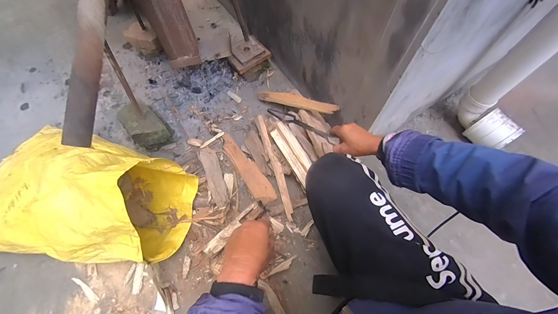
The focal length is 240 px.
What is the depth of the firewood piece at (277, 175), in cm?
74.4
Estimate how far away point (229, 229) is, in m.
0.69
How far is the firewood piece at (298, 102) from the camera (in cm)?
80.9
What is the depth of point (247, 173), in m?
0.79
